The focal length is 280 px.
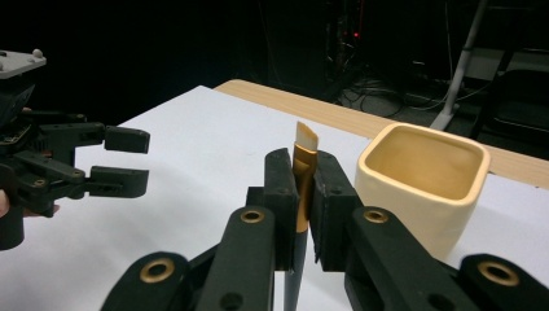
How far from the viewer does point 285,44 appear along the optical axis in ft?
5.344

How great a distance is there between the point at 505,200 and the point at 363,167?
8.51 inches

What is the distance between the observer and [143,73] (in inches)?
50.30

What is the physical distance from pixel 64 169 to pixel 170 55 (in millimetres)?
1335

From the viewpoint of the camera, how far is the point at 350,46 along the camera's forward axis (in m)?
1.915

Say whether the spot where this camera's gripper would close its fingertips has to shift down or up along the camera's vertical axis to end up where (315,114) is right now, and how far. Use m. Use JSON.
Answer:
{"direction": "up", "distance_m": 0.083}

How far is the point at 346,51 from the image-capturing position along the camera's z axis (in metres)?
1.922

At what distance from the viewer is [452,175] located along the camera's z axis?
0.247 metres

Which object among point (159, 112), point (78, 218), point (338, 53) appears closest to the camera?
point (78, 218)

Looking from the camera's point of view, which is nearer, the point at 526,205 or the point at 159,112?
the point at 526,205

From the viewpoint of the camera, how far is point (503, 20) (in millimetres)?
1217

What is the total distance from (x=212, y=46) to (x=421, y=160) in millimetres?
1554

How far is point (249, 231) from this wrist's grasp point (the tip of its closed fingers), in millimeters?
52

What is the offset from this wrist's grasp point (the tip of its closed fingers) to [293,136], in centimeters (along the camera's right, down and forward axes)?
(2.2, -3.6, 33.8)

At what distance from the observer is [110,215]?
348 mm

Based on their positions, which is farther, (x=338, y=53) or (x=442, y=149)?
(x=338, y=53)

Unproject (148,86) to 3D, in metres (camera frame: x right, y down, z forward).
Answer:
(-0.590, -0.323, 1.316)

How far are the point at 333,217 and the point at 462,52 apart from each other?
5.307 ft

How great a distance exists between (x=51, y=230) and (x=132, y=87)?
3.467 ft

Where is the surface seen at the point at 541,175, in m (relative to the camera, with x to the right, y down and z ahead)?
(0.347, 0.027, 0.362)

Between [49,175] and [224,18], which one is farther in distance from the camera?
[224,18]

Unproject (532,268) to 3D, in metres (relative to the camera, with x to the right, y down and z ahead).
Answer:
(0.230, 0.101, 0.249)

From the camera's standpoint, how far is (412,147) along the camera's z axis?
0.257 metres

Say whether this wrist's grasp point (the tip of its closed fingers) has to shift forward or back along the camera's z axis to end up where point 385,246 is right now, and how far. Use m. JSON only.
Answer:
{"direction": "back", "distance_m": 0.054}

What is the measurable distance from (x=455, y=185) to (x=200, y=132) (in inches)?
14.87

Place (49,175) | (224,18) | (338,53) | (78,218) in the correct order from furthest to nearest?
(338,53) → (224,18) → (78,218) → (49,175)

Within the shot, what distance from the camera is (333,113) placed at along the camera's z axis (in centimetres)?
53.7
